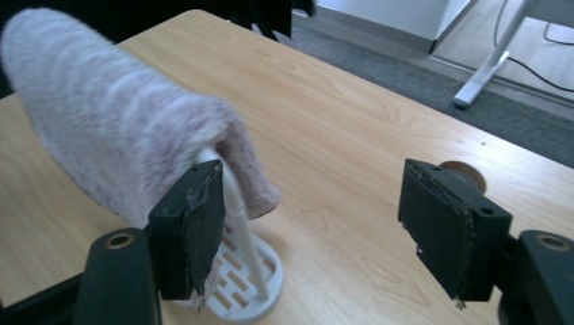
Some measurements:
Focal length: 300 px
> Check which of the point at <18, 287> and the point at <270, 45> is farther from the camera.
The point at <270, 45>
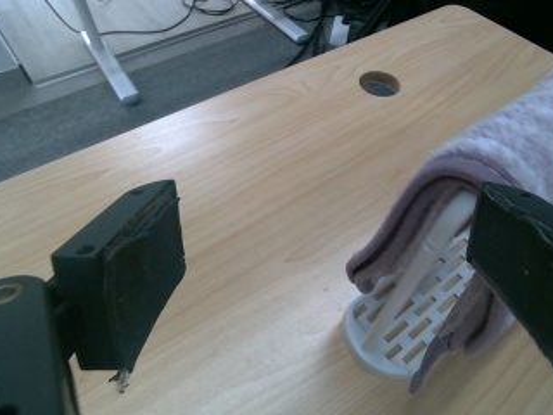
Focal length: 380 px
> Check which of the point at <400, 396> and the point at <334, 73> is farther from the camera.
The point at <334, 73>
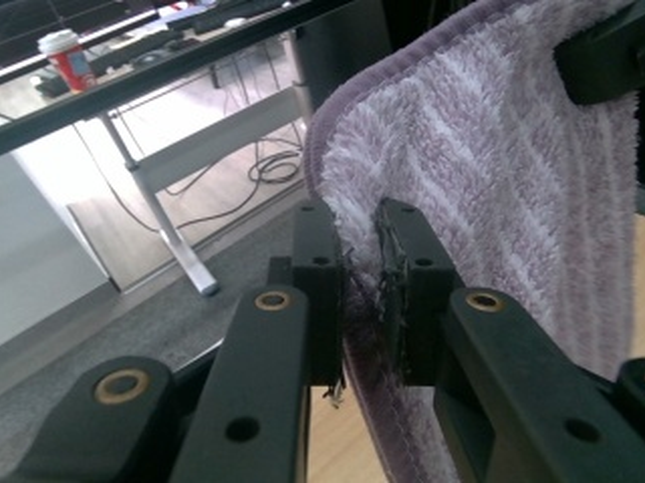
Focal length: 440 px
> Check which of the point at <246, 69> and the point at <559, 127> is farther from the camera.
The point at <246, 69>
